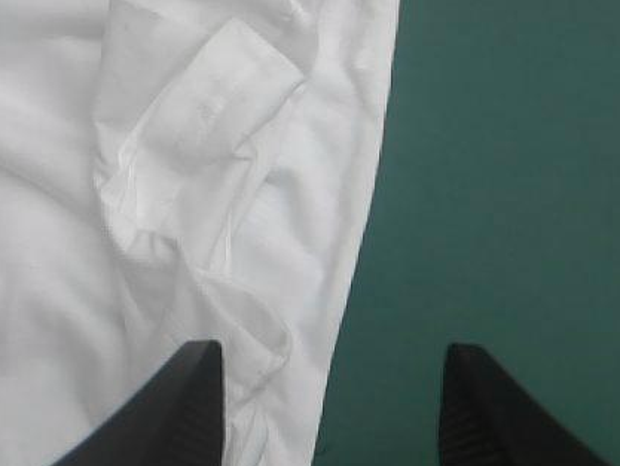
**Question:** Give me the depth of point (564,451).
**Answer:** 8.7cm

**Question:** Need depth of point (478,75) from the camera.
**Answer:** 29.4cm

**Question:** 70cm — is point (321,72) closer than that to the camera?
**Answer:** Yes

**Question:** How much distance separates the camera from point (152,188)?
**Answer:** 28.3cm

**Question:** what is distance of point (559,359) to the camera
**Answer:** 30.3cm

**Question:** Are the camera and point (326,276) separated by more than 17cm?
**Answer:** Yes

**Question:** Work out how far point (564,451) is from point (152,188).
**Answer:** 22.0cm

